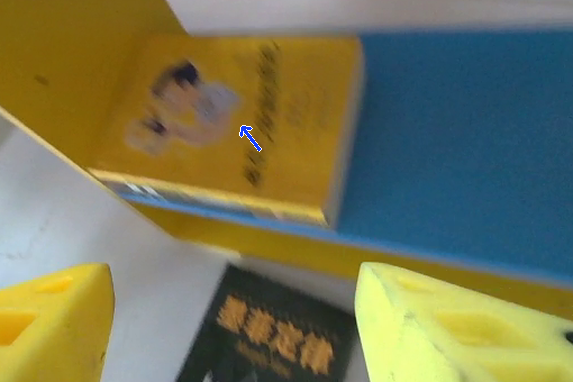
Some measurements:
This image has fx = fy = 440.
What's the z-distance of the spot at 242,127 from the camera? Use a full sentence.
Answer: The camera is separated from the spot at 242,127 by 0.345 metres.
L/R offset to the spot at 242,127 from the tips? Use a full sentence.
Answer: Centering the tool tip on the spot at 242,127 calls for a sideways translation of 0.007 metres right.
